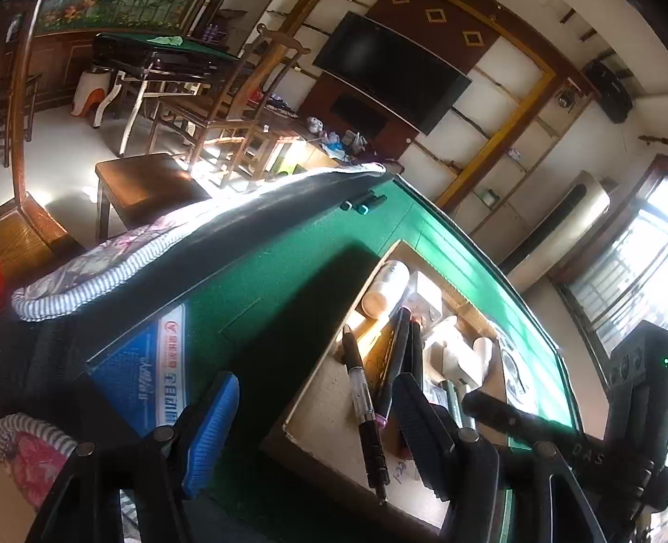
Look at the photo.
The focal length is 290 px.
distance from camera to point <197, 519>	0.09 m
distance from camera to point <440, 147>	2.27 m
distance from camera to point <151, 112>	1.66 m
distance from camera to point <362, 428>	0.17 m
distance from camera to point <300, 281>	0.26 m
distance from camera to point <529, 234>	2.06 m
